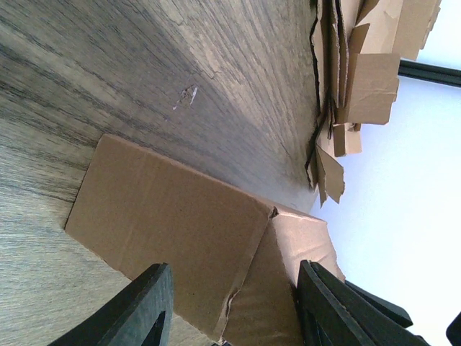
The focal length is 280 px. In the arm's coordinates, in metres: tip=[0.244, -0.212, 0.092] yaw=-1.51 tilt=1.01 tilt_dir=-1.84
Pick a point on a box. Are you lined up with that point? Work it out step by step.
Box: pixel (234, 246)
Where the gripper would land if it went straight down: (235, 278)
Error right in the image ≈ 0.008 m
Error up in the image ≈ 0.005 m
Image right, in the arm's axes = (cos(yaw), sin(yaw)) = (cos(-1.51), sin(-1.51)) = (0.061, -0.998)
Image up, in the arm's axes = (-sin(yaw), cos(yaw)) = (0.998, 0.061)
Move = error right × image right + error up × image up = 0.008 × (0.061, -0.998) + 0.005 × (0.998, 0.061) = (0.005, -0.008) m
New position = tip + move = (0.244, -0.212) + (0.005, -0.008) = (0.249, -0.220) m
Distance to move = √(0.005² + (-0.008)²) = 0.009 m
Lined up (within 0.02 m)? 0.009 < 0.02, so yes
